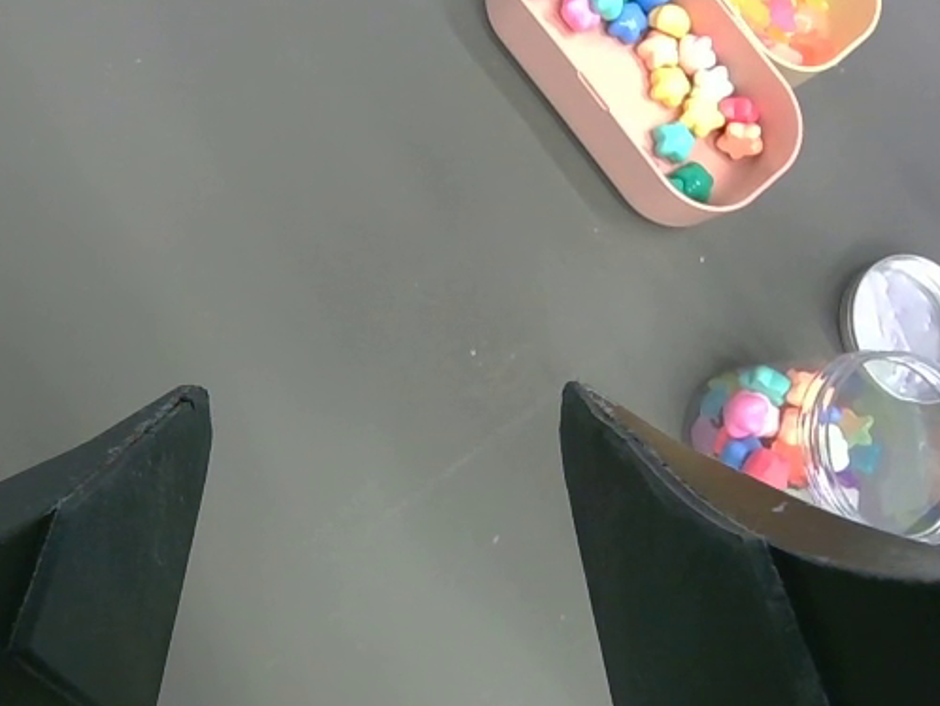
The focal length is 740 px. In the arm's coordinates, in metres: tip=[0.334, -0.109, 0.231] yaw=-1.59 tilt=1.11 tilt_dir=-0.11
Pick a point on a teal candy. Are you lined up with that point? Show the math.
Teal candy: at (759, 378)
Where the gripper would land, going straight down: (303, 448)
Error right in the picture ≈ 0.232 m
Error up in the picture ≈ 0.037 m
Picture right, in the arm's axes = (cos(yaw), sin(yaw)) = (cos(-1.59), sin(-1.59)) = (-0.019, -1.000)
Picture up, in the arm's axes = (-sin(yaw), cos(yaw)) = (1.000, -0.019)
Move = error right · picture right + error up · picture up = 0.232 · (-0.019, -1.000) + 0.037 · (1.000, -0.019) = (0.033, -0.233) m
Target = tip + move = (0.334, -0.109) + (0.033, -0.233) = (0.367, -0.342) m
Distance to move = √(0.033² + (-0.233)²) = 0.235 m
Lined up (within 0.02 m)? 0.235 ≥ 0.02, so no
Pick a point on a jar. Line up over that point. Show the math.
Jar: at (865, 431)
Where the gripper would land, going straight down: (303, 448)
Error right in the picture ≈ 0.257 m
Error up in the picture ≈ 0.008 m
Picture right, in the arm's axes = (cos(yaw), sin(yaw)) = (cos(-1.59), sin(-1.59)) = (-0.019, -1.000)
Picture up, in the arm's axes = (-sin(yaw), cos(yaw)) = (1.000, -0.019)
Move = error right · picture right + error up · picture up = 0.257 · (-0.019, -1.000) + 0.008 · (1.000, -0.019) = (0.003, -0.257) m
Target = tip + move = (0.334, -0.109) + (0.003, -0.257) = (0.337, -0.366) m
Distance to move = √(0.003² + (-0.257)²) = 0.257 m
Lined up before the move (within 0.02 m)? 0.257 ≥ 0.02, so no
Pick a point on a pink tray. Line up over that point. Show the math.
Pink tray: at (587, 99)
Where the gripper would land, going straight down: (303, 448)
Error right in the picture ≈ 0.138 m
Error up in the picture ≈ 0.176 m
Picture right, in the arm's axes = (cos(yaw), sin(yaw)) = (cos(-1.59), sin(-1.59)) = (-0.019, -1.000)
Picture up, in the arm's axes = (-sin(yaw), cos(yaw)) = (1.000, -0.019)
Move = error right · picture right + error up · picture up = 0.138 · (-0.019, -1.000) + 0.176 · (1.000, -0.019) = (0.173, -0.141) m
Target = tip + move = (0.334, -0.109) + (0.173, -0.141) = (0.507, -0.250) m
Distance to move = √(0.173² + (-0.141)²) = 0.223 m
Lined up before the move (within 0.02 m)? 0.223 ≥ 0.02, so no
